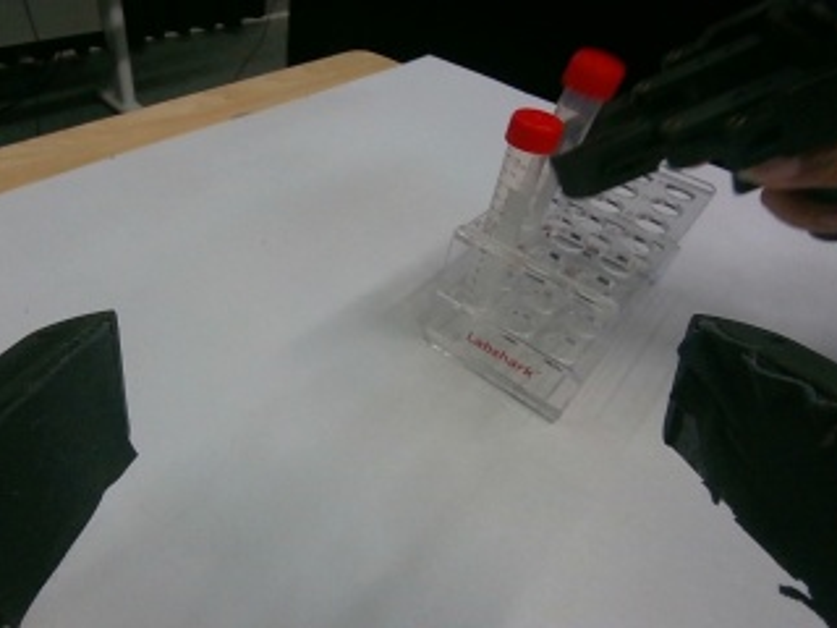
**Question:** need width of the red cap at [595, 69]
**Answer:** Approx. 21 mm

